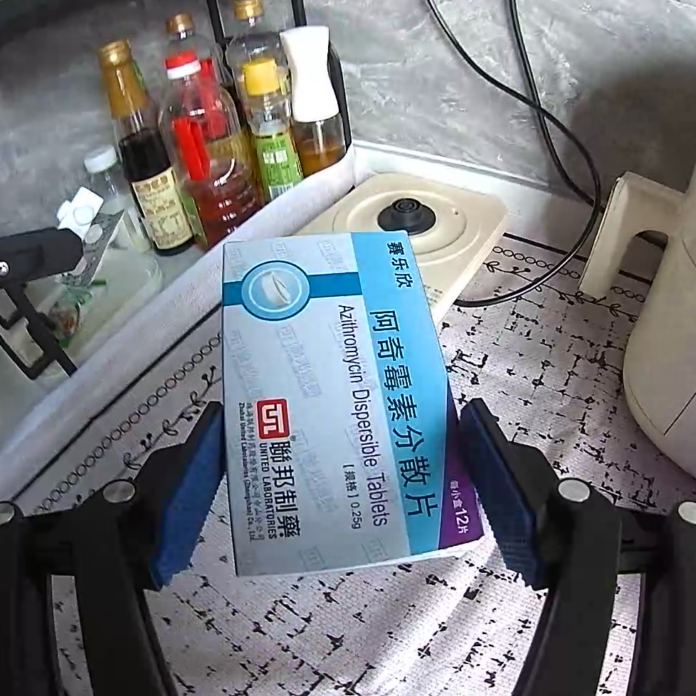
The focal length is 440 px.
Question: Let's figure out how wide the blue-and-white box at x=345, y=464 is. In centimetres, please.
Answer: about 6.1 centimetres

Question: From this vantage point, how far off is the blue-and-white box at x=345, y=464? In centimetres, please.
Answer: about 10.4 centimetres

